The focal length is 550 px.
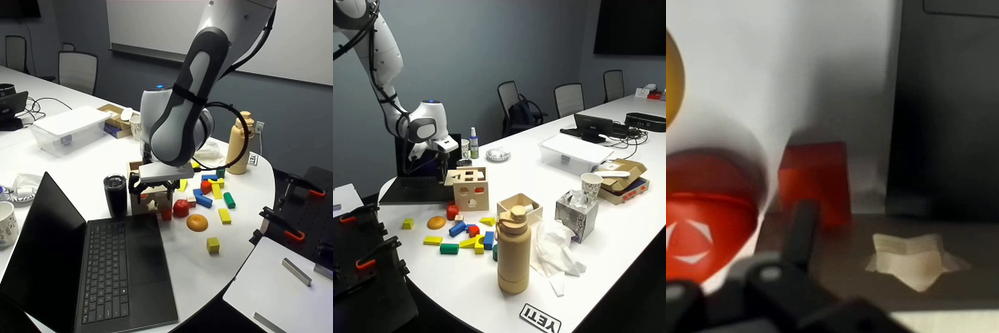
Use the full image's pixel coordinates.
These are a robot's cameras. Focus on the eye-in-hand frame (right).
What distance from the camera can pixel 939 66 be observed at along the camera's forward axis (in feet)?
0.772

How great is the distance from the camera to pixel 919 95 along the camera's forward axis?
0.240m

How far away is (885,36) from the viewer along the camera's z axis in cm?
23.8

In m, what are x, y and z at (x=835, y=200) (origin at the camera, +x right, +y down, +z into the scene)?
(0.002, 0.014, 0.235)

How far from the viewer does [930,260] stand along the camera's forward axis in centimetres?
22.7

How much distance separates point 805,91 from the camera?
0.812 ft

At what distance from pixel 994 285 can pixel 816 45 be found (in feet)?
0.409

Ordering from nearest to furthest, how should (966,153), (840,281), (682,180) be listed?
(840,281) < (682,180) < (966,153)

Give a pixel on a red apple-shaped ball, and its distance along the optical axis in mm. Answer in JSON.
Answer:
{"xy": [686, 224], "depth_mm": 222}

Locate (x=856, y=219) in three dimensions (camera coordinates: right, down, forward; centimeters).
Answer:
(1.2, 2.5, 26.2)

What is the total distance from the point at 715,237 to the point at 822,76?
83 mm

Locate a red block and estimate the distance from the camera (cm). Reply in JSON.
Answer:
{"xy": [814, 171], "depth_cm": 23.0}

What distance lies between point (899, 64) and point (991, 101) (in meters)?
0.045

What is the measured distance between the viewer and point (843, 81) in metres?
0.246

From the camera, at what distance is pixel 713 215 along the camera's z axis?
0.733ft

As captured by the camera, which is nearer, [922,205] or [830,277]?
[830,277]

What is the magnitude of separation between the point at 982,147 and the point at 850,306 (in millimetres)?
169

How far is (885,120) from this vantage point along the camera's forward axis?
25.2cm

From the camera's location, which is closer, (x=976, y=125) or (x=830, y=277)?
(x=830, y=277)
